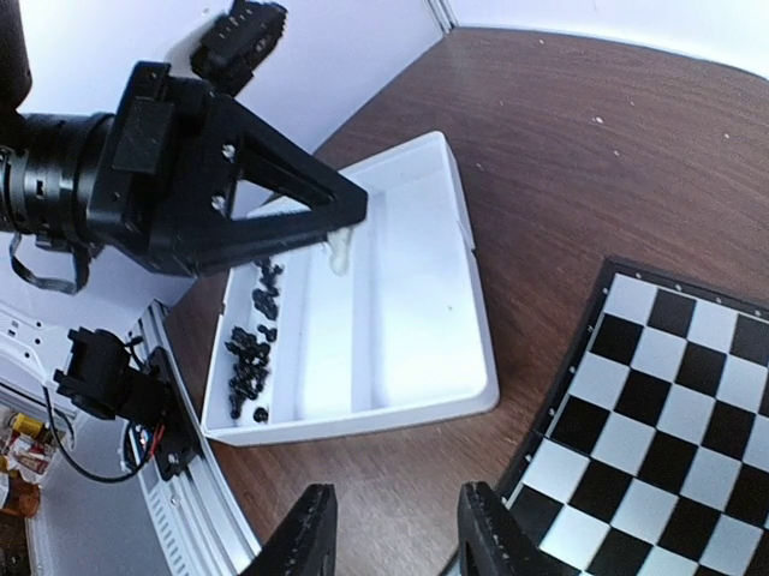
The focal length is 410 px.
(1) Would moving the gripper 50 cm in its pointing direction leave it still before the white tray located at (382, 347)?
Solution: no
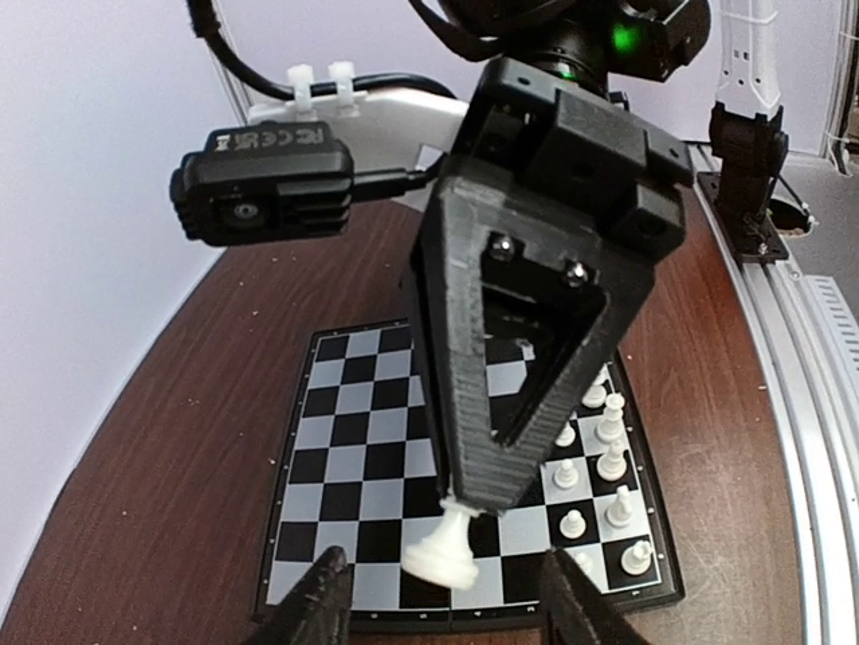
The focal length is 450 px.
(2) Would moving the gripper 10 cm in its pointing direction leave it still before the white pawn located at (612, 462)?
Solution: yes
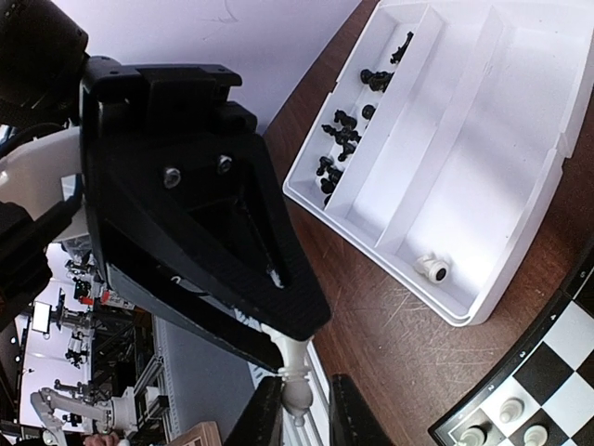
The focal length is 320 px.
(3) Would moving the gripper 1 cm in its pointing direction leave it still before the white pawn located at (512, 409)?
Solution: yes
